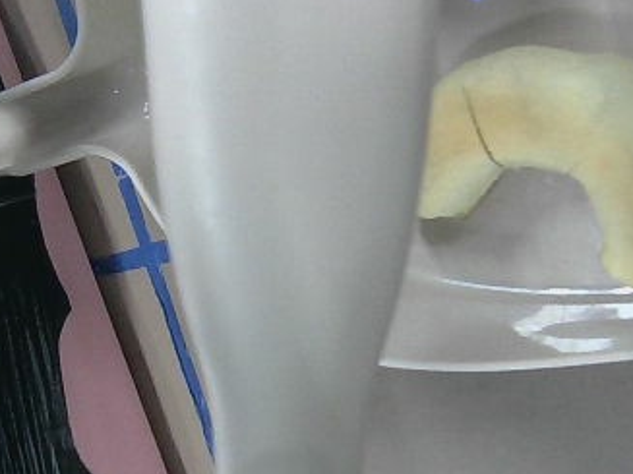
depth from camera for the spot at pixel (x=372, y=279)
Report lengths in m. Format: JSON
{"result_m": 0.130}
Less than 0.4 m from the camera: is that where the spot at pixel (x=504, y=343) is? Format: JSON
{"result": true}
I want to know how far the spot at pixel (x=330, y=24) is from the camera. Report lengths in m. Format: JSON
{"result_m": 0.122}
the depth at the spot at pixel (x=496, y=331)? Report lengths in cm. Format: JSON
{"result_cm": 29.9}
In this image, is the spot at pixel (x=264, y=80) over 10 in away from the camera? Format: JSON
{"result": false}
